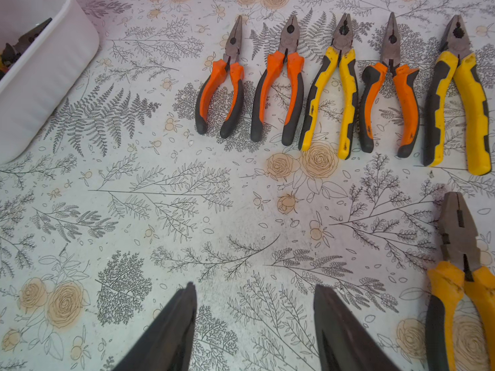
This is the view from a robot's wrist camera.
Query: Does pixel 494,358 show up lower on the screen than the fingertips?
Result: Yes.
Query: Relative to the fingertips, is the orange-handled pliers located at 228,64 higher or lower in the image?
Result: The orange-handled pliers located at 228,64 is higher in the image.
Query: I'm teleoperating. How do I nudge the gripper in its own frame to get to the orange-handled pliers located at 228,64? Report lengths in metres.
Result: Travel 0.031 m left, 0.077 m up and 0.244 m forward.
